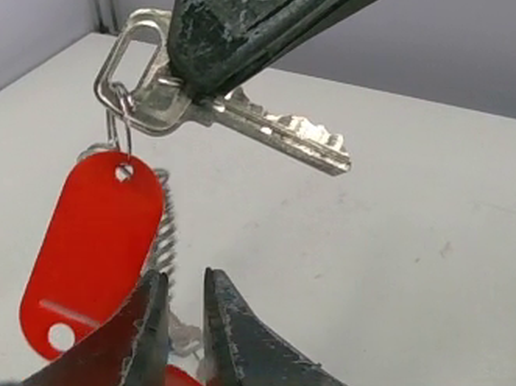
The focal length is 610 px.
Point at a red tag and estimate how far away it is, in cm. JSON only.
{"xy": [105, 218], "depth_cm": 12.8}
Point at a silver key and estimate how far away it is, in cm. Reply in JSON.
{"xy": [161, 105], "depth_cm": 12.1}
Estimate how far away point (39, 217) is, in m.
0.545
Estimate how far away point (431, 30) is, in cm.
63.4
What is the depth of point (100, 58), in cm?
76.5
